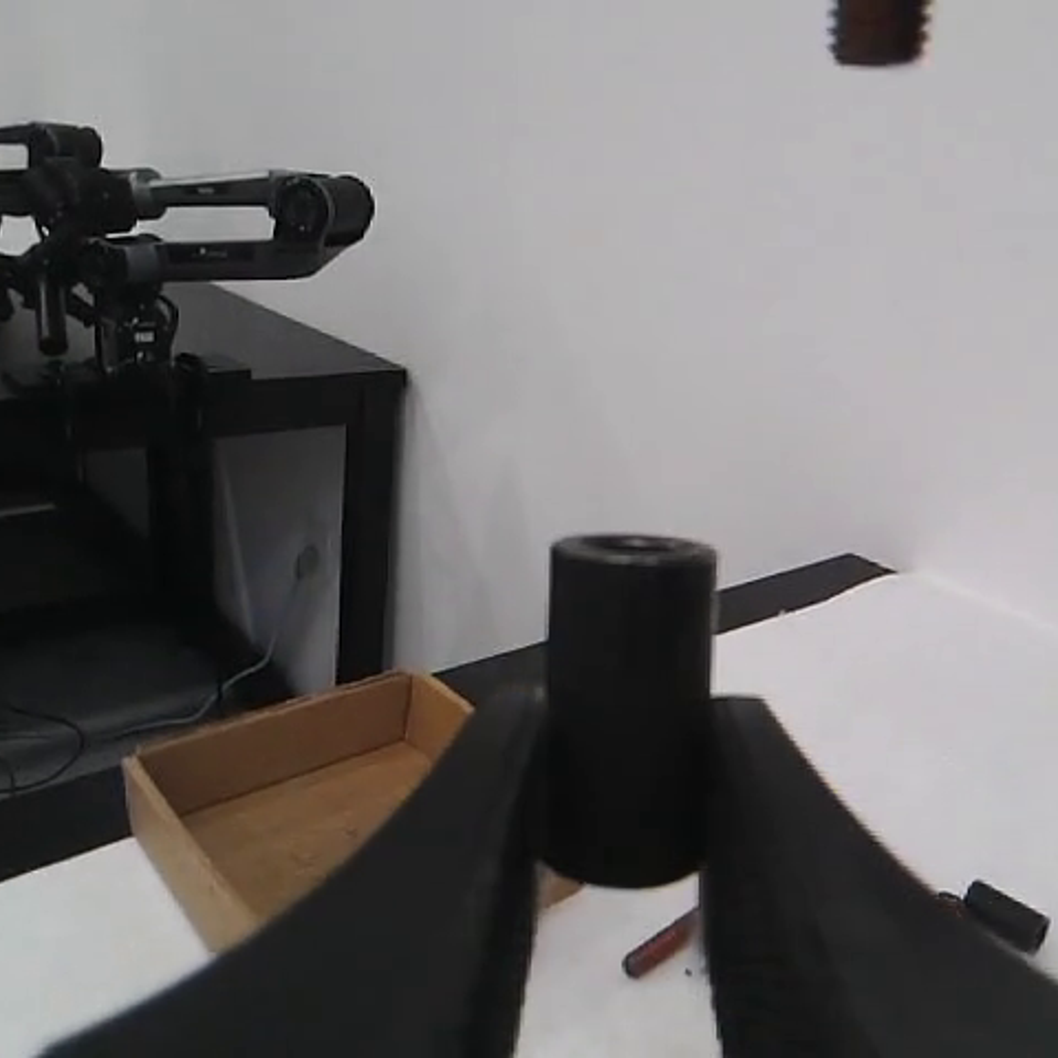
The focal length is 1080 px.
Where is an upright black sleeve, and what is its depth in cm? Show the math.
Position in the image: (629, 662)
Opposite edges: (623, 887), (634, 535)
Apparent span = sqrt((634 - 623)^2 + (887 - 535)^2) = 352 px
Physical span: about 3.5 cm
Depth = focal length * physical span / apparent span = 1080 * 3.5 / 352 = 10.7 cm
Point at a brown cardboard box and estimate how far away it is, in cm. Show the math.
Position in the image: (272, 743)
Opposite edges: (157, 869), (431, 677)
Apparent span = sqrt((431 - 157)^2 + (869 - 677)^2) = 335 px
Physical span: about 16.0 cm
Depth = focal length * physical span / apparent span = 1080 * 16.0 / 335 = 51.6 cm
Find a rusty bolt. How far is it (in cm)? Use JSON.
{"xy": [662, 944], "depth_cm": 45.7}
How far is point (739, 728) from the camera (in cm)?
10.6
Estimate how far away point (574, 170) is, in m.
1.144
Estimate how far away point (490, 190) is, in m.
1.265
